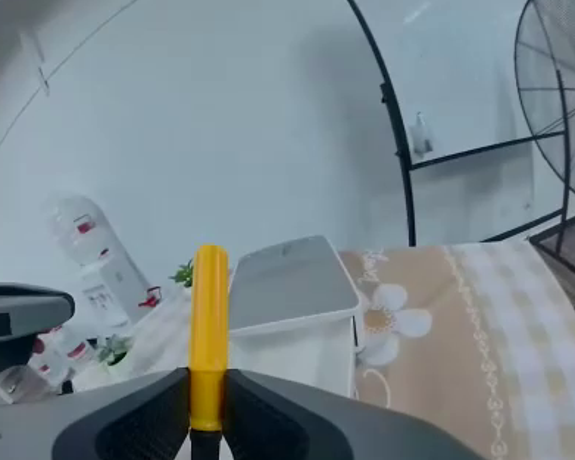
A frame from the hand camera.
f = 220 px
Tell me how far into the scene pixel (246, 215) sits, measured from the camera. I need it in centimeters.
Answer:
113.6cm.
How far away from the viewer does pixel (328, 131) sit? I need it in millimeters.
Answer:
1028mm.
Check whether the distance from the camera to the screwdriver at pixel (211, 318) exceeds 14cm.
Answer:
No.
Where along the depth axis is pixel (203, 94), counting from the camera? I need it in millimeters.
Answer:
926mm.
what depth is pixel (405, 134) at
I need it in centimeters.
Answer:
77.8cm.
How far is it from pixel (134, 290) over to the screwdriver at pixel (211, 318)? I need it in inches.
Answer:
56.1in.
